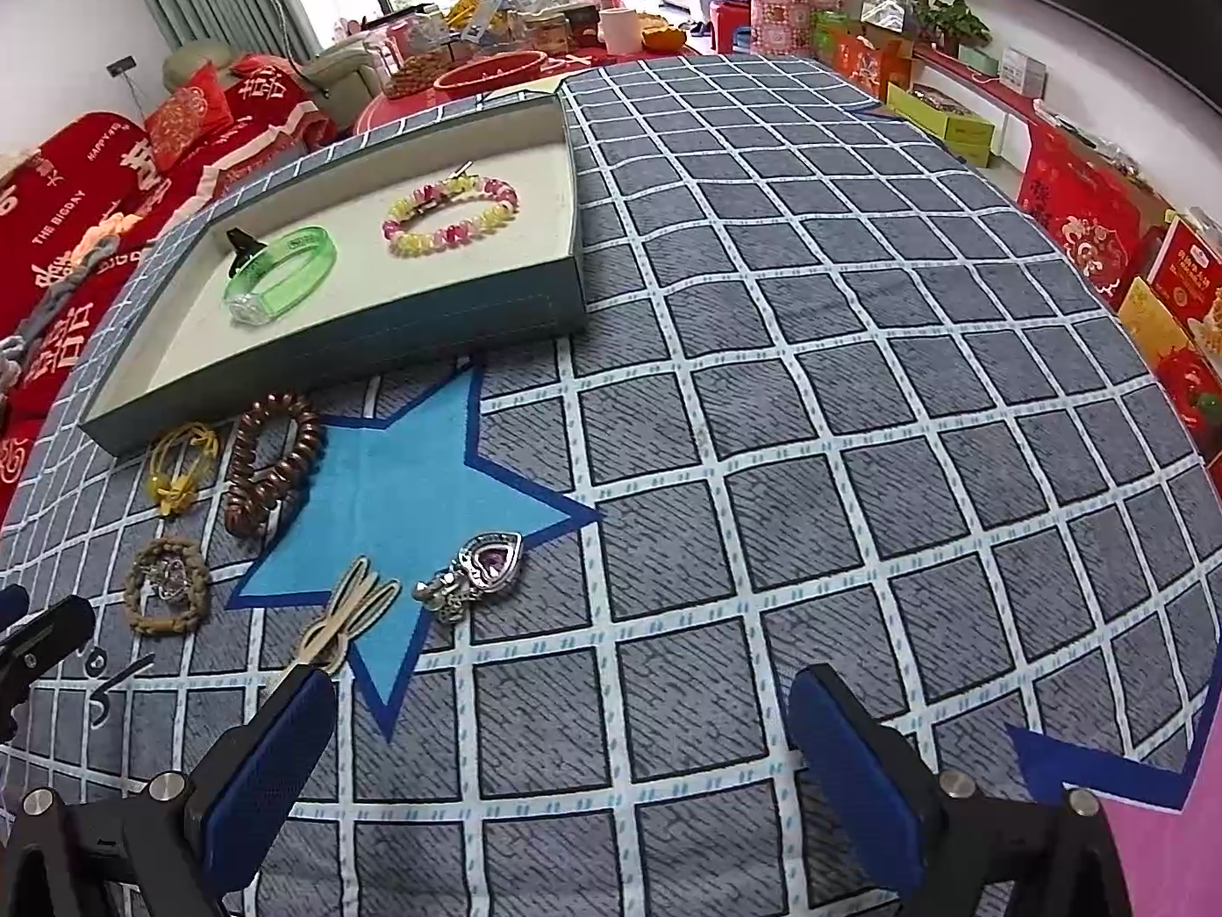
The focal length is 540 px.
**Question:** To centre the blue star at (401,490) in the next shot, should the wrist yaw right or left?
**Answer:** left

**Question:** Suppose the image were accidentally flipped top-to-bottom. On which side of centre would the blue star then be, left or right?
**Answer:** left

